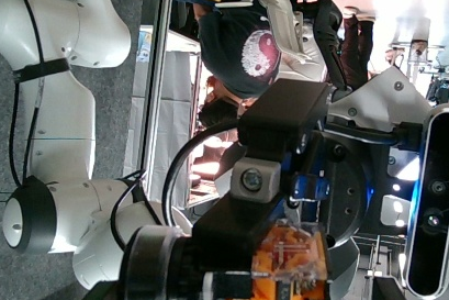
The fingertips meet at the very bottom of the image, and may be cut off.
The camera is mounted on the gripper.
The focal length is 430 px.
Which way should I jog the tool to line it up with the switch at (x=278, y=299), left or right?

Right

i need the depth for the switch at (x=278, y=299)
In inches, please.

Approximately 5.6 in

